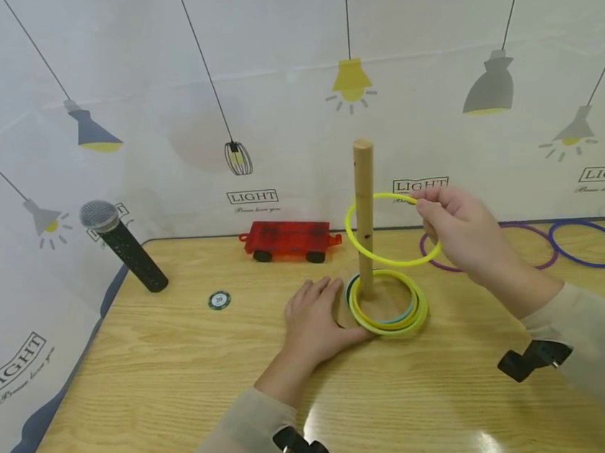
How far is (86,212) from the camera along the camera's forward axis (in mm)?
510

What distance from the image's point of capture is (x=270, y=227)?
0.692m

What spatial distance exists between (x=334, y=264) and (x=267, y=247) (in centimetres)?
12.8

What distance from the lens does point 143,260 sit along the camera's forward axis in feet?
1.998

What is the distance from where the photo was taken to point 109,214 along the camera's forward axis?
516 mm

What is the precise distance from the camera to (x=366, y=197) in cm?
38.9

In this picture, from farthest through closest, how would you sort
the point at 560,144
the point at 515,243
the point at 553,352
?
1. the point at 515,243
2. the point at 560,144
3. the point at 553,352

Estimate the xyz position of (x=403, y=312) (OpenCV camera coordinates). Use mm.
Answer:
(154, 147, 557)

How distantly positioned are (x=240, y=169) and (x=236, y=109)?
11.7 cm

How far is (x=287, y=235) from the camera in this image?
0.683 meters

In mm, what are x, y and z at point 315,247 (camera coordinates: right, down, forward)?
(24, 42, 661)

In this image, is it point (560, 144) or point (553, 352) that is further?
point (560, 144)

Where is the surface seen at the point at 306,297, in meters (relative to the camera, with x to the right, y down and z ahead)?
(0.007, 0.124, 0.570)

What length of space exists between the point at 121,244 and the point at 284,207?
10.98 inches

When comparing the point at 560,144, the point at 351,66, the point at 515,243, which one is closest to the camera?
the point at 351,66

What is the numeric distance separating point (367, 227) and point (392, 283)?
0.210 m

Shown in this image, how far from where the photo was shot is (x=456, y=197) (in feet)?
1.291

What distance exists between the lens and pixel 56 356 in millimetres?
525

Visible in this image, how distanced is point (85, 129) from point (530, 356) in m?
0.662

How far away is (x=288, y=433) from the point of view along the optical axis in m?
0.425

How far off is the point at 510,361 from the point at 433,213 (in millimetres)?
185

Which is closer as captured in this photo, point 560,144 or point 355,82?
point 355,82

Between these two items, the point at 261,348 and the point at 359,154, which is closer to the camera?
the point at 359,154
